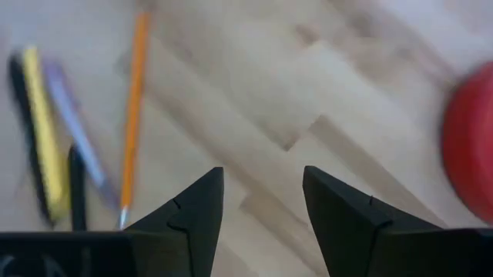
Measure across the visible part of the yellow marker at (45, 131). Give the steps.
True span ≈ 14.6 cm
Edges: (30, 48), (62, 215)
Span in the image = √((62 - 30)² + (215 - 48)²) = 170 px
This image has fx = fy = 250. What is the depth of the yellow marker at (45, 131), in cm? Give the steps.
Distance = focal length × true span / span in the image = 250 × 14.6 / 170 = 21.5 cm
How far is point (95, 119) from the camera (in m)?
0.214
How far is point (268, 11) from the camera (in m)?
0.213
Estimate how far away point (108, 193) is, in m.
0.209
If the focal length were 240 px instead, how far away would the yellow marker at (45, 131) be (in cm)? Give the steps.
Distance = focal length × true span / span in the image = 240 × 14.6 / 170 = 20.6 cm
